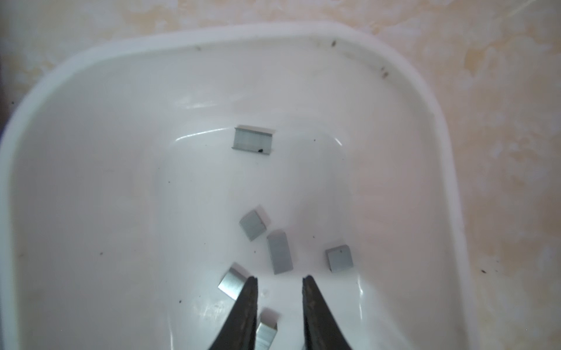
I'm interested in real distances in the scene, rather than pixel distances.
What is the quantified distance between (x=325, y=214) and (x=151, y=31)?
0.553 ft

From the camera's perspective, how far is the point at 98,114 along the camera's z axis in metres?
0.083

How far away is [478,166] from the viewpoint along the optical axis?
145 millimetres

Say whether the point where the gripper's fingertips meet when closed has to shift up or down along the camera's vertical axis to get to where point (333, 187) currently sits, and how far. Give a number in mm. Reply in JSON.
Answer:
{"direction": "up", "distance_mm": 42}

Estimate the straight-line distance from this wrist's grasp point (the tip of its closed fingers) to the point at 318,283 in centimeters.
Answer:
5.1

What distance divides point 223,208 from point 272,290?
0.201ft

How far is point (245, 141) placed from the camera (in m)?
0.131

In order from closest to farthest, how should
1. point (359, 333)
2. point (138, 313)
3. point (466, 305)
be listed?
point (466, 305) < point (138, 313) < point (359, 333)

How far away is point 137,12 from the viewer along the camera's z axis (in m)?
0.135

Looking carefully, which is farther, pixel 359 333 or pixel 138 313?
pixel 359 333

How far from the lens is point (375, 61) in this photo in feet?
0.248

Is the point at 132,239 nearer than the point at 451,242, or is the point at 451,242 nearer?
the point at 451,242

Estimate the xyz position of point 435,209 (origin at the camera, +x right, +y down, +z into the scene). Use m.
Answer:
(0.062, 0.013, 0.078)

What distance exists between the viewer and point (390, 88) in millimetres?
79

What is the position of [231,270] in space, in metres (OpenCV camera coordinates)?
(-0.030, 0.058, 0.128)

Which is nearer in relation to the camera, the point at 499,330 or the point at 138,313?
the point at 138,313

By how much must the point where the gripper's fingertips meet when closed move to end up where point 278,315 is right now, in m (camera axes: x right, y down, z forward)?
(0.001, 0.037, 0.036)

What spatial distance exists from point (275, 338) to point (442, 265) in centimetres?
10.9

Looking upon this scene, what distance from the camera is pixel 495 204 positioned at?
0.476ft

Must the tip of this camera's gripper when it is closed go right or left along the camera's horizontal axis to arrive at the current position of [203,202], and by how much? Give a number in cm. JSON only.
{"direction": "left", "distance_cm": 4.9}

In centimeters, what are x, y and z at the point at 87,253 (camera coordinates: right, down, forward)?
(-8.6, 3.3, 8.7)

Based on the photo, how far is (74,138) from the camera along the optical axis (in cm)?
8.1

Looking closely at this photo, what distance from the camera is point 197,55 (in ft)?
0.249

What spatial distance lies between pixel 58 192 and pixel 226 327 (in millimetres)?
83

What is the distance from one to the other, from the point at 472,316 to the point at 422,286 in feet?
0.059

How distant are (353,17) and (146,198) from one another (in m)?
0.185

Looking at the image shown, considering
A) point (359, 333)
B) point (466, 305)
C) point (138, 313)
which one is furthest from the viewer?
point (359, 333)
